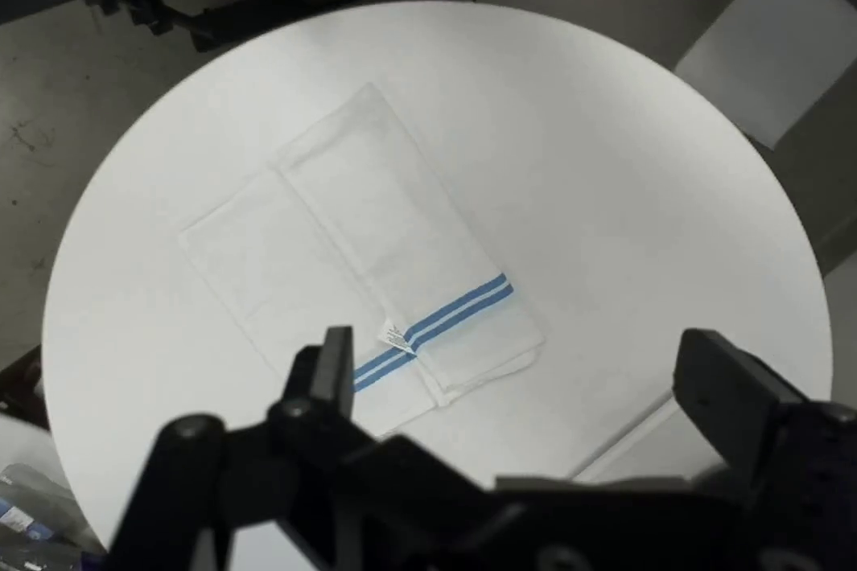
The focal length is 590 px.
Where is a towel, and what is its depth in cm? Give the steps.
Position in the image: (352, 166)
Endpoints: (302, 134), (477, 385)
Size in the image = sqrt((477 - 302)^2 + (385 - 134)^2) = 306 px
Actual size: about 33.3 cm
Distance from the camera = focal length * actual size / size in the image = 590 * 33.3 / 306 = 64.2 cm
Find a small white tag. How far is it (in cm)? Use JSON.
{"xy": [391, 336], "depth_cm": 65.1}
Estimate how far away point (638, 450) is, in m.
0.670
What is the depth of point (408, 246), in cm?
63.5
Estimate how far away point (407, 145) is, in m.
0.608
